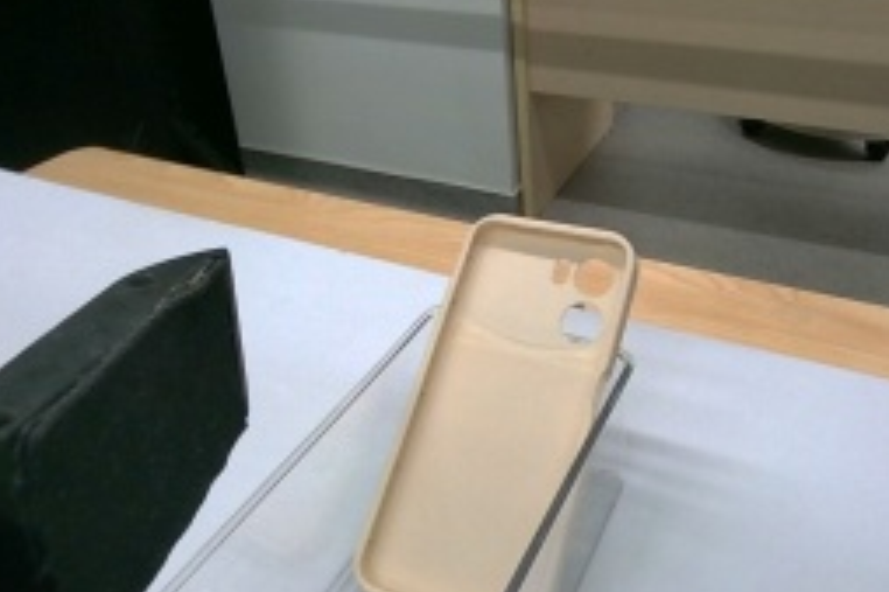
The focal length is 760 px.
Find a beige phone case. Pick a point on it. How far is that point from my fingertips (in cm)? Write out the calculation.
Where the fingertips would meet: pixel (590, 270), depth ~ 11.2 cm
Beige phone case: pixel (530, 324), depth ~ 33.3 cm
Forward = object depth - fingertip depth = 33.3 - 11.2 = 22.1 cm
Right of the fingertips ~ -0.9 cm
Down from the fingertips ~ 3.6 cm
Straight-line distance = sqrt(forward**2 + right**2 + down**2) = sqrt(22.1**2 + (-0.9)**2 + 3.6**2) = 22.4 cm
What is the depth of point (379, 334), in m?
0.452
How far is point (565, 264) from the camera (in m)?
0.340
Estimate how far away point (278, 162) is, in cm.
201.4
